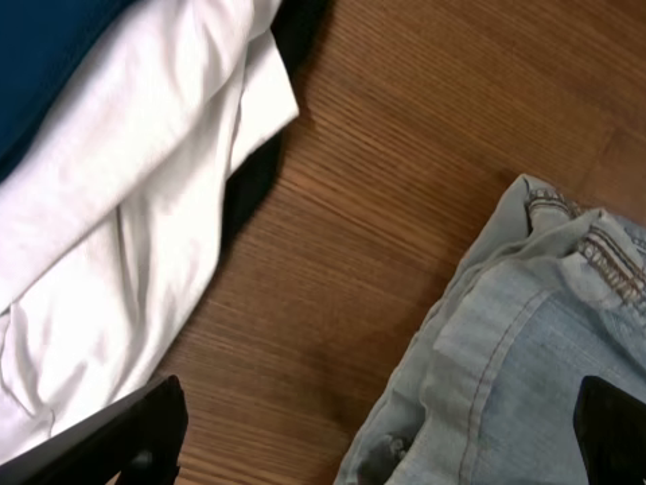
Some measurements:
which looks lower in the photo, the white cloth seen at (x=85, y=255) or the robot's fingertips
the robot's fingertips
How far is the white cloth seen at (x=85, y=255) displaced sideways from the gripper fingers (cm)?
10.3 centimetres to the left
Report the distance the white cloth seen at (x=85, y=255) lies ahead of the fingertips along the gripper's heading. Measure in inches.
2.4 inches
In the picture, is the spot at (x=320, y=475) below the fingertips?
yes
